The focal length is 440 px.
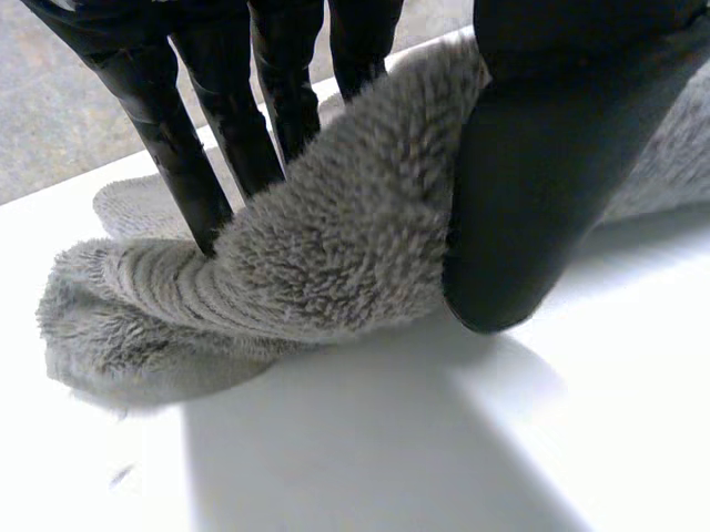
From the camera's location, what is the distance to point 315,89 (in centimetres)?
63.3

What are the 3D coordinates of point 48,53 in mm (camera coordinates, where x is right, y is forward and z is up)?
(-380, 532, 267)

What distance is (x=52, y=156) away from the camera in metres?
0.576

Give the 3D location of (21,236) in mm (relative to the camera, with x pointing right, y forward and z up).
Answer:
(-291, 376, 29)

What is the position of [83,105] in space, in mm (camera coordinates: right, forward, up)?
(-358, 567, 216)

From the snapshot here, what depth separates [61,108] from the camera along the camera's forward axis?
559 mm

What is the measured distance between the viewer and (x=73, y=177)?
59.3 cm

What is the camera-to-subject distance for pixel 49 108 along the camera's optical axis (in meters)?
0.554

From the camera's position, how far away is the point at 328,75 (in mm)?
670

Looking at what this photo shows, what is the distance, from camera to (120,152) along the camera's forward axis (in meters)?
0.604

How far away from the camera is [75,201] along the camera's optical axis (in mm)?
446

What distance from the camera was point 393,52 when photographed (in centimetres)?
69.6
